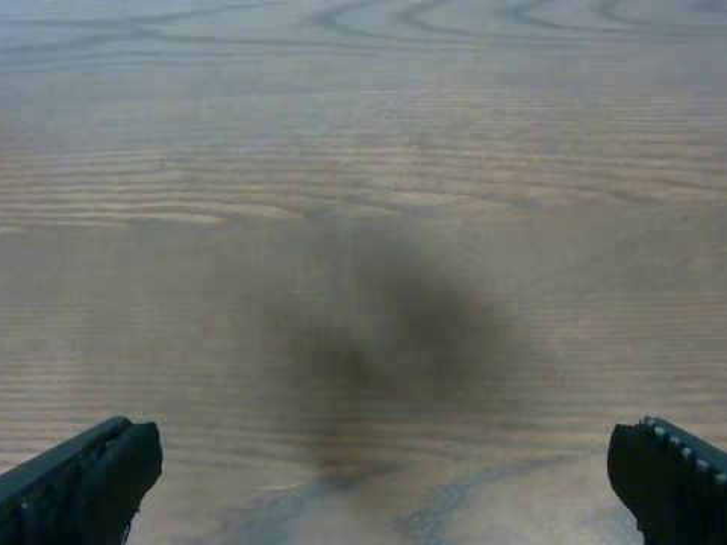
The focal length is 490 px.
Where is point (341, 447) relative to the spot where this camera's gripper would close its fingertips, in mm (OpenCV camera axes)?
(-17, 71, 201)

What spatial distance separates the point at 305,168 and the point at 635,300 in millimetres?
269

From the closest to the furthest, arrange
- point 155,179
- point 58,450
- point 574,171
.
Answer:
point 58,450 < point 574,171 < point 155,179

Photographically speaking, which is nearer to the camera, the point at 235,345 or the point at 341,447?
the point at 341,447

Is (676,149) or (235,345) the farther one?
(676,149)

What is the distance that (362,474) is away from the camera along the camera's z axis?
287 mm

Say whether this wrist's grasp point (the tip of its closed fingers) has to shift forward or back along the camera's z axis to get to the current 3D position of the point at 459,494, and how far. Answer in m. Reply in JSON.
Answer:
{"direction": "forward", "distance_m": 0.183}

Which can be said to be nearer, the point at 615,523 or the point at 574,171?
the point at 615,523

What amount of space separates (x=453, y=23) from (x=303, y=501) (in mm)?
454

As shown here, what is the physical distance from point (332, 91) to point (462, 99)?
119mm

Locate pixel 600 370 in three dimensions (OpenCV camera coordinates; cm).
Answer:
(15.2, 6.2, 30.7)

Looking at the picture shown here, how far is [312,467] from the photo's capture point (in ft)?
0.959

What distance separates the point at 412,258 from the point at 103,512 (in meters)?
0.289

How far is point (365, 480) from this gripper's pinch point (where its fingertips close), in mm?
210

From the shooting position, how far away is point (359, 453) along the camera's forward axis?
294 mm

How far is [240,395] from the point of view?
31.7 cm

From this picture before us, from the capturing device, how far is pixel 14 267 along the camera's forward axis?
1.247ft

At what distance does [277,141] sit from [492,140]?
18.3 cm

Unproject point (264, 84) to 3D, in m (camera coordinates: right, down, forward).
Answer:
(-0.092, -0.176, 0.464)

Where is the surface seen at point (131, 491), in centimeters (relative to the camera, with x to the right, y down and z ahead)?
(-4.4, 4.1, 9.4)

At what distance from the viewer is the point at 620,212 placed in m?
0.365

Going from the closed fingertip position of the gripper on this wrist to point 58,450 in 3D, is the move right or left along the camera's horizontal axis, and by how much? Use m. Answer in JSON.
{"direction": "left", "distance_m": 0.052}

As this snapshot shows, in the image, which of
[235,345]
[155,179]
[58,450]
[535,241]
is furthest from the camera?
[155,179]

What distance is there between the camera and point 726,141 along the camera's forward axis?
39.2 cm

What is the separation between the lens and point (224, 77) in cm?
47.3

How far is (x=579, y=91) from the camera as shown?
1.418ft

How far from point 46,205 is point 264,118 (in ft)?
0.624
